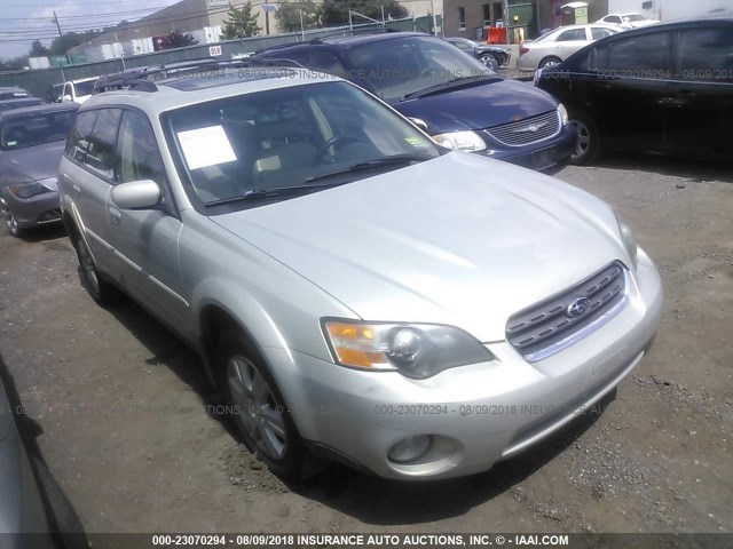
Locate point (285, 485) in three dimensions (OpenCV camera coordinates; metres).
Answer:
(-0.37, 0.96, 2.95)

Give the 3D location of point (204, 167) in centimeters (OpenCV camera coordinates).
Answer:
(-83, -55, 332)

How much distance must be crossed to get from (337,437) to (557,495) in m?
1.01

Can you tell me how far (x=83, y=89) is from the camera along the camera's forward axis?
65.3 feet

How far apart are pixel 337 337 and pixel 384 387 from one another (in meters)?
0.25

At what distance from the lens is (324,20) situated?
57781mm

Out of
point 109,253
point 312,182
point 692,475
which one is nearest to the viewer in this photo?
point 692,475

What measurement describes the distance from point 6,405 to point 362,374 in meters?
1.34

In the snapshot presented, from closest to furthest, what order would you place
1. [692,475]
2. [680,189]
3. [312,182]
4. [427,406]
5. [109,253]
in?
[427,406], [692,475], [312,182], [109,253], [680,189]

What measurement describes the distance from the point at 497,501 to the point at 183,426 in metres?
1.76

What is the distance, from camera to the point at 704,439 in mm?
2930

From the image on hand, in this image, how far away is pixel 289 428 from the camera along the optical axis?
265 centimetres

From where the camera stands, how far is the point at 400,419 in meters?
2.26

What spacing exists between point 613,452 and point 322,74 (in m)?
2.95

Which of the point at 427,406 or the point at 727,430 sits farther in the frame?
the point at 727,430

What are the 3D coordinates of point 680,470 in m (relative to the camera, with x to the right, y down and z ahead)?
(1.35, 0.84, 2.77)

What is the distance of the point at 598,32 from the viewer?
19.4 meters

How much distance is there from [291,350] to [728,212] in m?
4.70

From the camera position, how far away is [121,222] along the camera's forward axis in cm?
388

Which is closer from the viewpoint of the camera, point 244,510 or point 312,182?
point 244,510

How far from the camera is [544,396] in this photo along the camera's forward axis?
2361mm

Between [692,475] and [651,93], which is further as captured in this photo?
[651,93]

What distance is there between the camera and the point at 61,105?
9438mm
